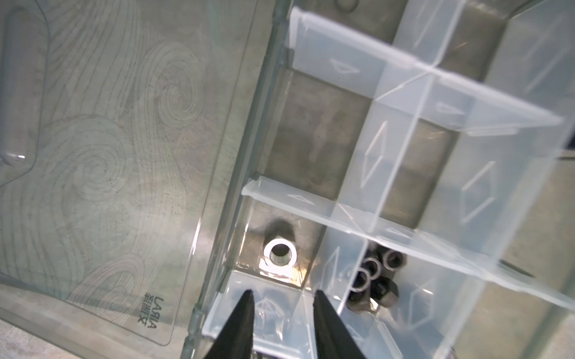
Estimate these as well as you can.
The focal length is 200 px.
Operator: Tell me whether the silver nut at 278,252 is closer to the camera than point 373,67.
Robot: No.
Operator: Could you check if point 262,334 is closer to the camera than 300 mm?
Robot: Yes.
Operator: How far into the scene is point 73,255, counting from the camera?
Robot: Approx. 159 mm.
Operator: Point 223,56 and the silver nut at 278,252: distance?
Robot: Approx. 136 mm.
Operator: Point 361,22 is how far from point 73,255?
Robot: Approx. 266 mm.
Operator: hey which is further back, point 291,115 or point 479,319
Robot: Point 479,319.
Operator: What's the camera's distance to point 223,56?
Robot: Approx. 136 mm.
